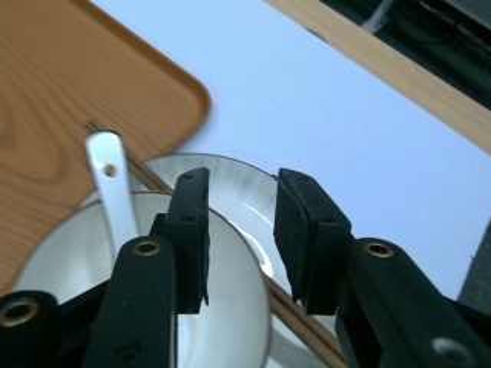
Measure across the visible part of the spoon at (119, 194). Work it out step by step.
True size ~ 1.5 cm
Endpoints: (100, 199), (131, 192)
Size in the image = sqrt((131 - 100)**2 + (199 - 192)**2) = 32 px
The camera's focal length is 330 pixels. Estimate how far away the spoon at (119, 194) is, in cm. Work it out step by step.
Distance = focal length * true size / size in the image = 330 * 1.5 / 32 = 15.5 cm
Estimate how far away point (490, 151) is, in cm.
34.6
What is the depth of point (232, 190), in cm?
24.3
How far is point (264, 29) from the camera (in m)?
0.36
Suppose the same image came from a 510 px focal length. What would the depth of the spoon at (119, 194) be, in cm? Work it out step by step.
Distance = focal length * true size / size in the image = 510 * 1.5 / 32 = 23.9 cm
